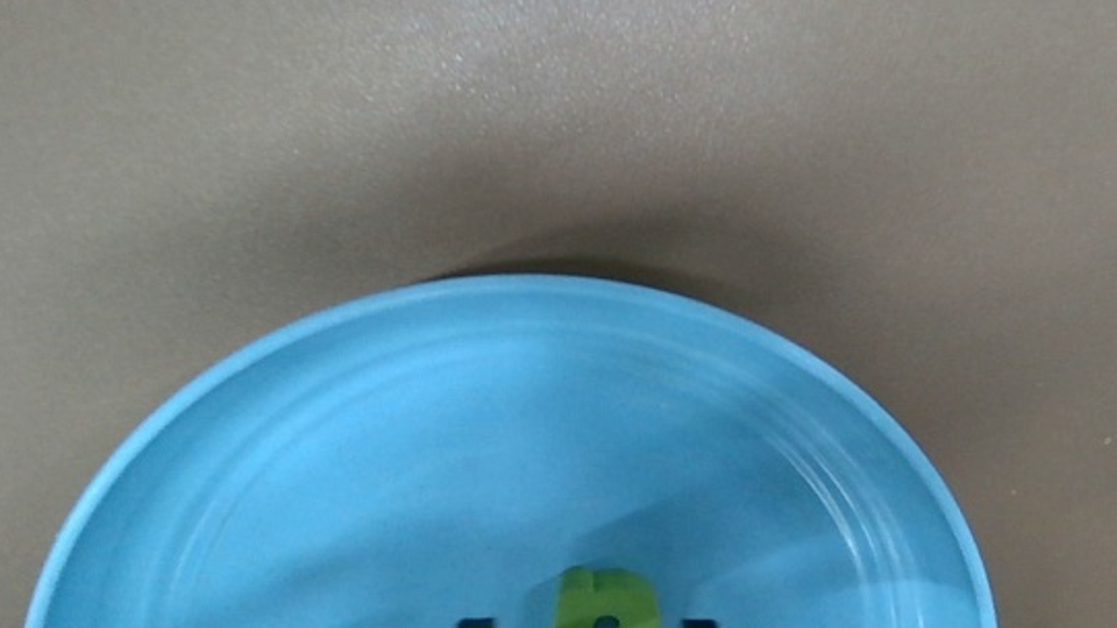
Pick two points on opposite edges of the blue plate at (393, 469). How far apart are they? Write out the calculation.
Physical span: about 17.7 cm
Opposite edges: (48, 561), (979, 561)
Span in pixels = 979 - 48 = 931 px
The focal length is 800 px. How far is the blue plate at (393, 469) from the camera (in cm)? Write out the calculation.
Distance = focal length * physical span / span in pixels = 800 * 17.7 / 931 = 15.2 cm
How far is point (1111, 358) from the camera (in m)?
0.18
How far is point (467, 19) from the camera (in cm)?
14.9
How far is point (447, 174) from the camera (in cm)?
15.6
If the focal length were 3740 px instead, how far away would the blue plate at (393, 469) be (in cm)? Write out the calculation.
Distance = focal length * physical span / span in pixels = 3740 * 17.7 / 931 = 71.1 cm
